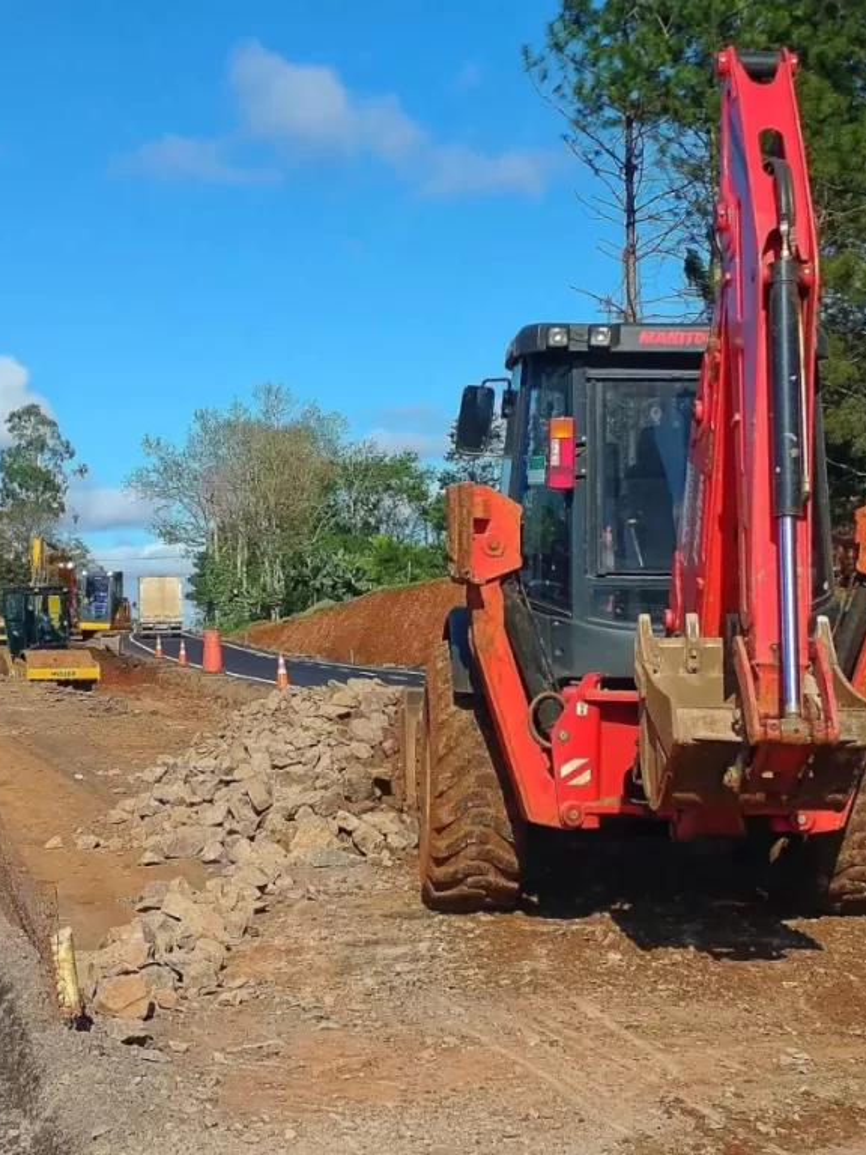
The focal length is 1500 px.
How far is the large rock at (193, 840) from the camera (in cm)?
1000.8
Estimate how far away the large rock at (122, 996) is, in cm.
598.0
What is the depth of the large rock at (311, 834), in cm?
942.2
